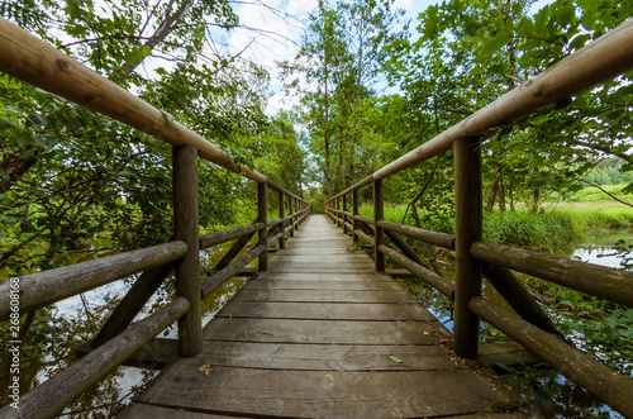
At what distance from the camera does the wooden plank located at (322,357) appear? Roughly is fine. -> The wooden plank located at (322,357) sits about 1.4 m away.
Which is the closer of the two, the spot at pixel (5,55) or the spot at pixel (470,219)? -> The spot at pixel (5,55), it seems.
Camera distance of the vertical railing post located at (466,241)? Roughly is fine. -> 1.3 m from the camera.
